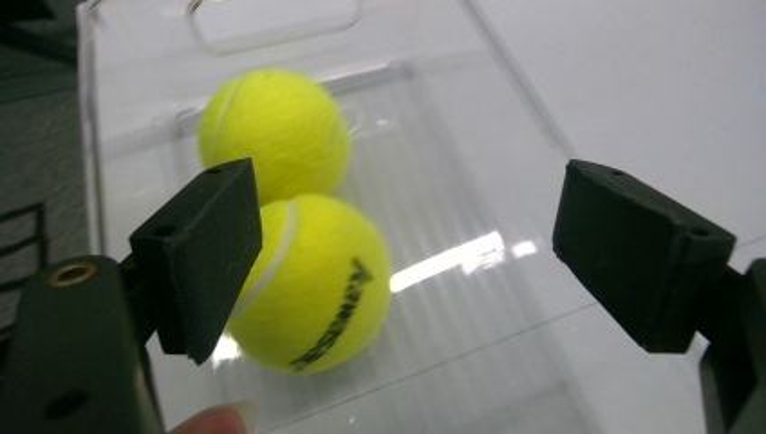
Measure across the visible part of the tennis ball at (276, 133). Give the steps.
Actual size ≈ 6.1 cm
Edge pixels: (201, 147), (345, 122)
Apparent size = √((345 − 201)² + (147 − 122)²) = 146 px
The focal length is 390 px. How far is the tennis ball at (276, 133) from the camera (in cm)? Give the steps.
Depth = focal length × actual size / apparent size = 390 × 6.1 / 146 = 16.3 cm
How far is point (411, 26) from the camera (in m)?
0.275
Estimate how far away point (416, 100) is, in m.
0.245
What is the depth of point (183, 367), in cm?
16.9
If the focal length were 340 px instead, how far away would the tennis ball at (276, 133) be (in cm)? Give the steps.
Depth = focal length × actual size / apparent size = 340 × 6.1 / 146 = 14.2 cm
